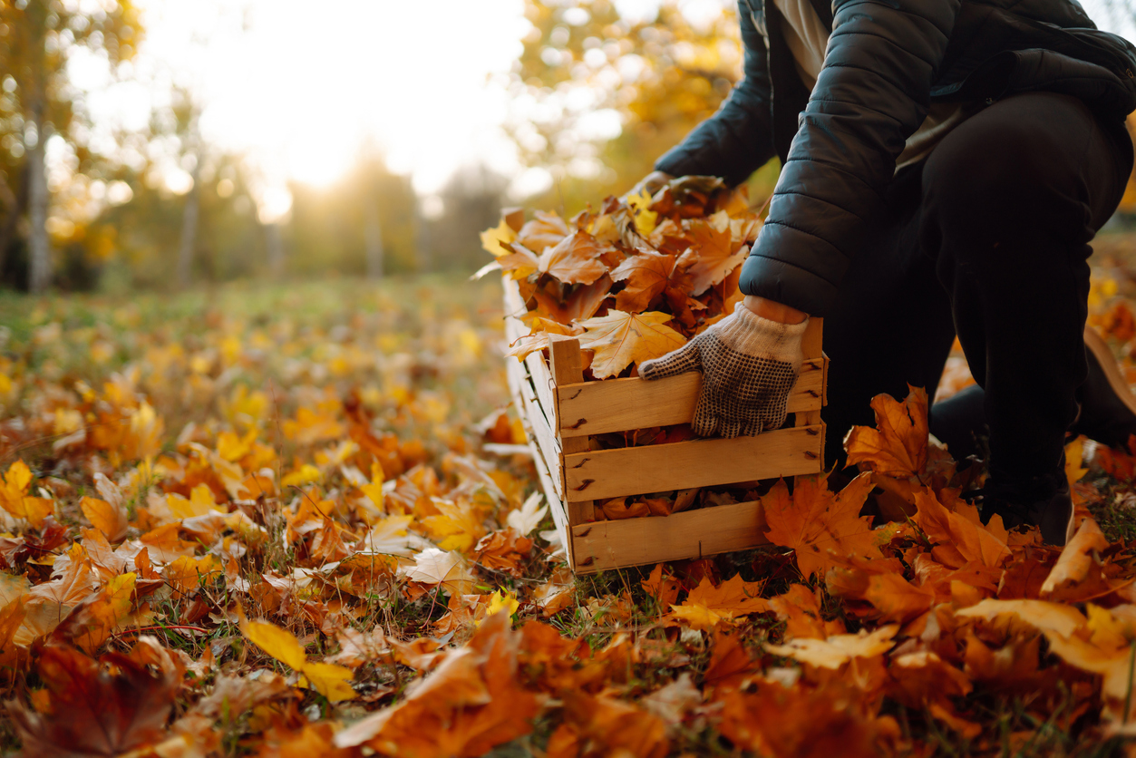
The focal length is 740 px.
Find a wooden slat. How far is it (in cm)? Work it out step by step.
Location: (659, 402)
Edge pixels: (561, 411), (822, 383)
Span in pixels = √((822 - 561)² + (411 - 383)²) = 262 px
Actual span ≈ 28.5 cm
Depth = focal length · actual span / span in pixels = 740 · 28.5 / 262 = 80.5 cm
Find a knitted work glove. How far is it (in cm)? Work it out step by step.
Location: (737, 373)
Edge pixels: (645, 378), (800, 350)
Span in pixels = √((800 - 645)² + (378 - 350)²) = 158 px
Actual span ≈ 16.6 cm
Depth = focal length · actual span / span in pixels = 740 · 16.6 / 158 = 77.7 cm
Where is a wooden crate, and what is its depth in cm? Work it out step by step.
Location: (650, 465)
Edge pixels: (528, 431), (818, 471)
Span in pixels = √((818 - 528)² + (471 - 431)²) = 293 px
Actual span ≈ 33.3 cm
Depth = focal length · actual span / span in pixels = 740 · 33.3 / 293 = 84.1 cm
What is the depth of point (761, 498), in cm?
86.8
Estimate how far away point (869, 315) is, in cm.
107.5
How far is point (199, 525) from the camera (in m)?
1.046
